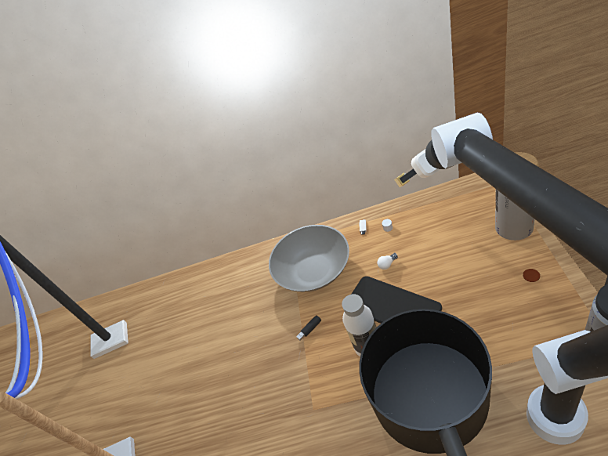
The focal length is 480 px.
(1) From the camera's viewpoint, is the bottle seen at (x=357, y=321) closer in than the bulb seen at (x=386, y=261)? True or false?
Solution: True
(2) The surface at (x=305, y=245) and the surface at (x=134, y=247): which is further from the camera?
Solution: The surface at (x=134, y=247)
(3) Between the coin seen at (x=531, y=275) and the bowl seen at (x=309, y=258), which is nearer the lens?
Solution: The coin
(4) The surface at (x=54, y=433) is how far from the camera?
Solution: 64.5cm
(5) Find out if the surface at (x=30, y=187) is farther than 200cm from the camera
True or false?
Solution: False
